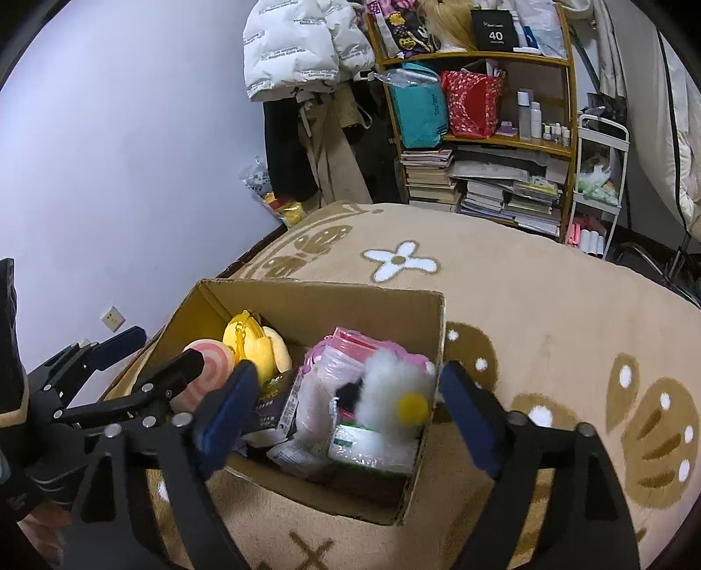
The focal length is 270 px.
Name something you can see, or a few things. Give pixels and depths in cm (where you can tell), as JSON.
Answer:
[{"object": "tan patterned blanket", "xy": [548, 316], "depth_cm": 24.8}, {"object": "fluffy black-and-white plush", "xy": [390, 390], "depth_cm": 14.1}, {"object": "open cardboard box", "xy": [440, 333]}]

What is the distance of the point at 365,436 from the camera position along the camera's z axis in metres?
0.147

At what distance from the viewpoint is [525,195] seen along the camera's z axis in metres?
0.791

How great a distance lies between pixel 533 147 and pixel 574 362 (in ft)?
2.694

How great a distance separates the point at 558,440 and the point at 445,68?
1044 millimetres

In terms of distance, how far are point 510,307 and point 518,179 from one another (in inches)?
30.85

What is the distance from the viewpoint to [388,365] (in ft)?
0.513

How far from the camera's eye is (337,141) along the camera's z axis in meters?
0.950

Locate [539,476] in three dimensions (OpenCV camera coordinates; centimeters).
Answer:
(15.9, 15.5, 14.2)

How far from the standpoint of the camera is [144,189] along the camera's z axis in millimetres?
782

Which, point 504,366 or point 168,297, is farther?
point 168,297

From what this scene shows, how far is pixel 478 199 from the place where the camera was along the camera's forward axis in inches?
36.19

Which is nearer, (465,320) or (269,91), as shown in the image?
(465,320)

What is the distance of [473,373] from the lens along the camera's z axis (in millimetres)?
231

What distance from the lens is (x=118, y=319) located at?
2.710 feet

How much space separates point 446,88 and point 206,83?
966 mm

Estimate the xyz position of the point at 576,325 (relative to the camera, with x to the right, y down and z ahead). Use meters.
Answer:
(0.259, 0.039, 0.227)

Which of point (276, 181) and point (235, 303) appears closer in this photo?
point (235, 303)
